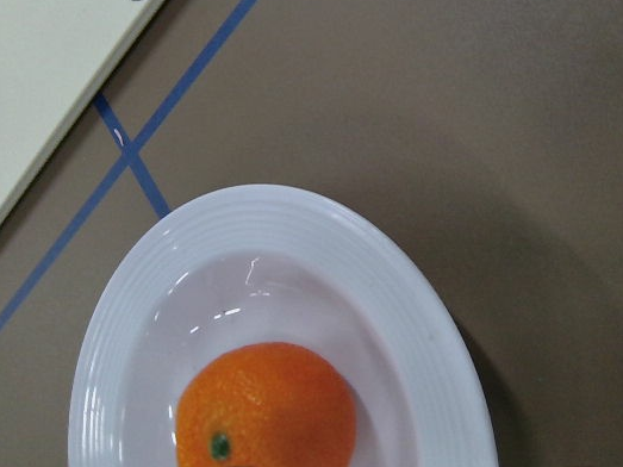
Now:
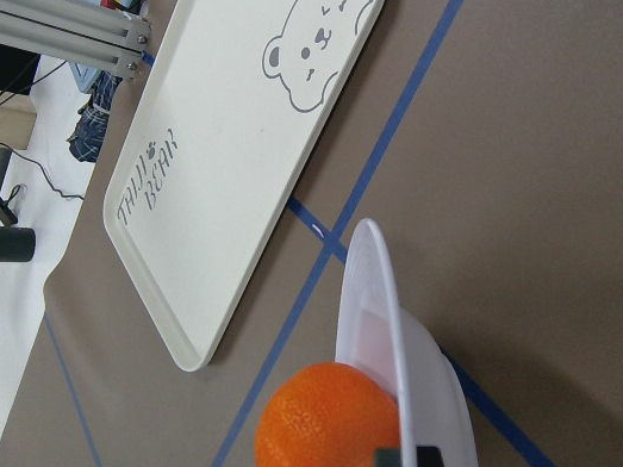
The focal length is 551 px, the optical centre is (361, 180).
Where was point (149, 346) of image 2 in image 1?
out of view
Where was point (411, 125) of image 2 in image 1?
[240, 41]
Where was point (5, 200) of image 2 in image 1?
out of view
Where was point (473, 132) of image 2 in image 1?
[299, 64]
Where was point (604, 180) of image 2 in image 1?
[409, 143]
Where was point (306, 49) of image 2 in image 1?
out of view
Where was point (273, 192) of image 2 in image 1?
[80, 84]
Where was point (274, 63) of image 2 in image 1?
out of view
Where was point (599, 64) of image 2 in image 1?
[436, 19]
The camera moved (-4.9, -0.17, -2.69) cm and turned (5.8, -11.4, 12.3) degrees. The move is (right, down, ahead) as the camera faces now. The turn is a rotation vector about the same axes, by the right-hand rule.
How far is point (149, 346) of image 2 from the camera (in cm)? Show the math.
In image 1: out of view, so can't triangulate
Depth ≈ 53.9 cm
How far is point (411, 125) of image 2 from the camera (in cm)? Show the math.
In image 1: (240, 41)
Lens distortion: small
Corrected for the turn = (240, 41) rotated by (-5.8, 11.4, -12.3) degrees = (332, 118)
Disparity in x = 332 − 411 = -79 px
Pixels from centre = 332 − 361 = -29 px
Depth = (focal length × move right − pixels from centre × move ahead) / disparity = (551 × (-4.9) − (-29) × (-2.69)) / (-79) = (-2699.9 − 78.01) / (-79) = -2777.91 / (-79) = 35.2 cm
